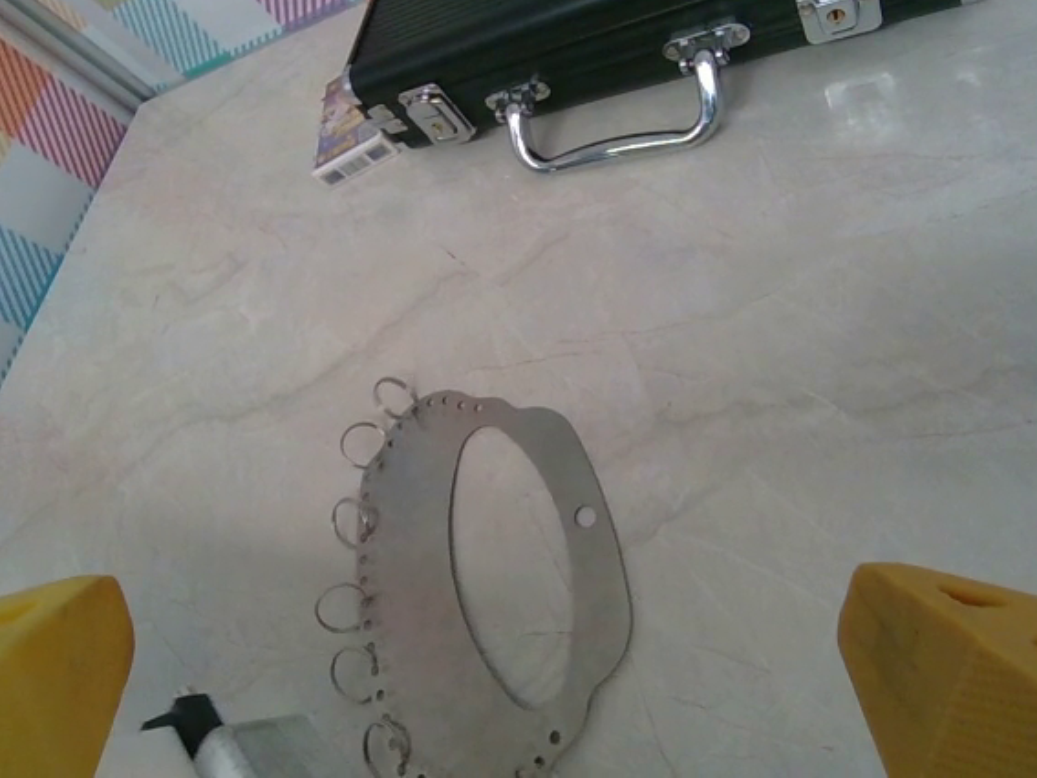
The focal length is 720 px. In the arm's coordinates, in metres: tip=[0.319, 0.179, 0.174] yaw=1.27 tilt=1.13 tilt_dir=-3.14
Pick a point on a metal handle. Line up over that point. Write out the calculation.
Metal handle: at (659, 141)
Spot straight below the gripper: (786, 716)
Offset right in the image: about 0.002 m
Offset up in the image: about 0.226 m
Image right, in the arm's axes = (cos(yaw), sin(yaw)) = (cos(1.27), sin(1.27)) = (0.296, 0.955)
Image up, in the arm's axes = (-sin(yaw), cos(yaw)) = (-0.955, 0.296)
Move = offset right * image right + offset up * image up = 0.002 * (0.296, 0.955) + 0.226 * (-0.955, 0.296) = (-0.215, 0.069) m
Goal = tip + move = (0.319, 0.179) + (-0.215, 0.069) = (0.104, 0.248) m
Length of the move = sqrt((-0.215)^2 + 0.069^2) = 0.226 m
Already lined up (within 0.02 m)? 0.226 >= 0.02, so no
